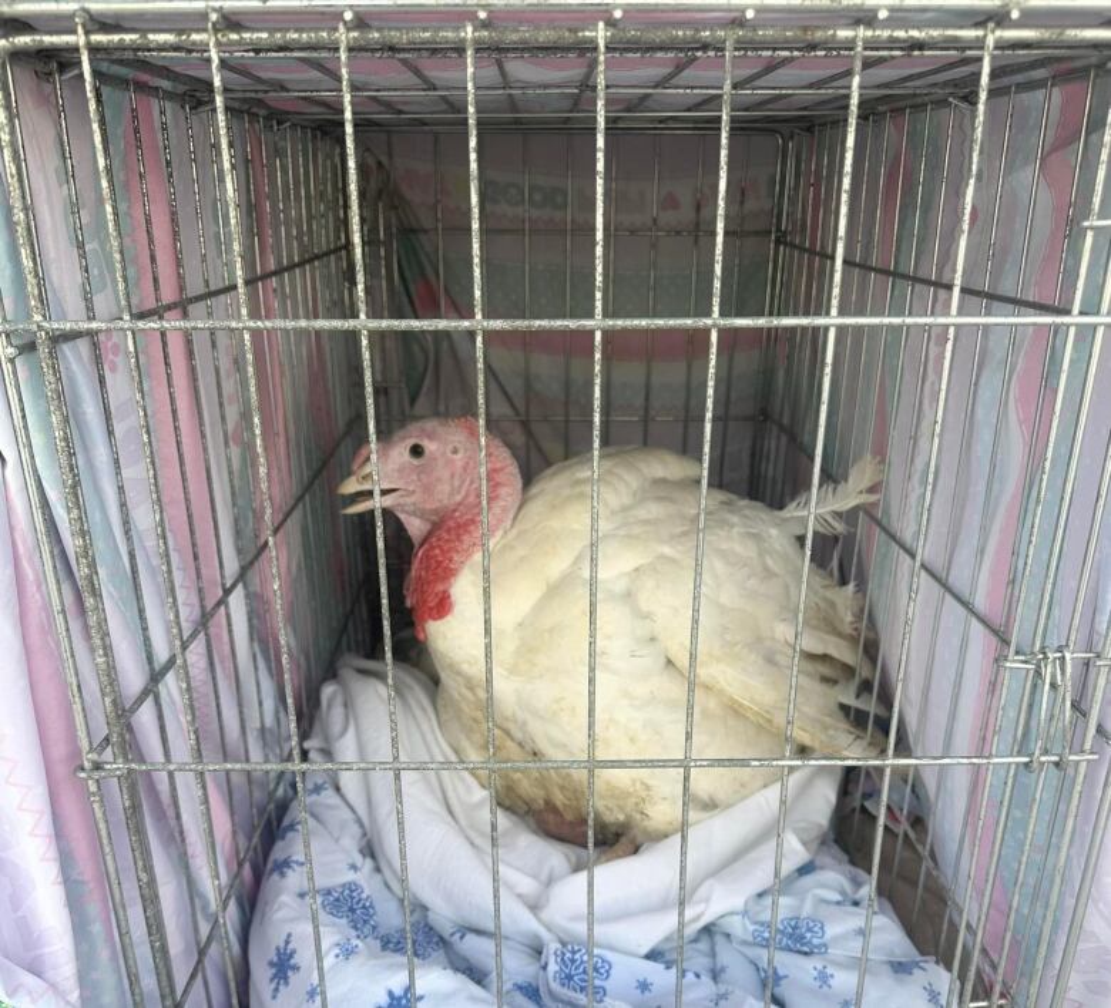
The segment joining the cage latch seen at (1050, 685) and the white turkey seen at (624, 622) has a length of 34 centimetres.
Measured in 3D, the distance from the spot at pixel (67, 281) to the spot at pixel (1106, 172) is 68 centimetres.
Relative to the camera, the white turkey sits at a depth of 117 centimetres.
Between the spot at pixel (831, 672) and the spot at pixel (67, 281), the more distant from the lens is the spot at pixel (831, 672).
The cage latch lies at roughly 97 centimetres from the camera.
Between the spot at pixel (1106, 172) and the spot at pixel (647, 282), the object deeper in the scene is the spot at pixel (647, 282).
